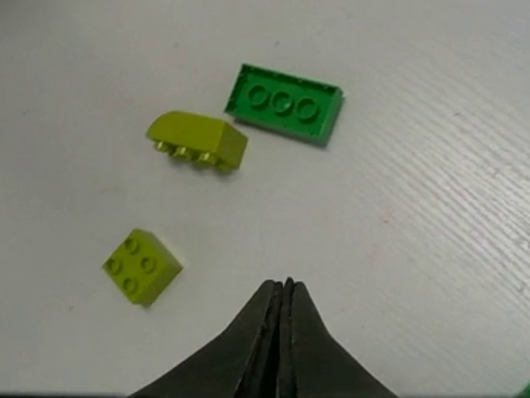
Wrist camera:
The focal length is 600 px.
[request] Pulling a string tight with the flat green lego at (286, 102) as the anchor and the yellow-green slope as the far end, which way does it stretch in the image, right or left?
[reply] Left
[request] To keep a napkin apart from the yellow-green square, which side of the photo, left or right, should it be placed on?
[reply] Right
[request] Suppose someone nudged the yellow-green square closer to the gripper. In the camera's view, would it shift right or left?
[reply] Right
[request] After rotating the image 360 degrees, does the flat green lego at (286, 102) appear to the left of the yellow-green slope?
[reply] No
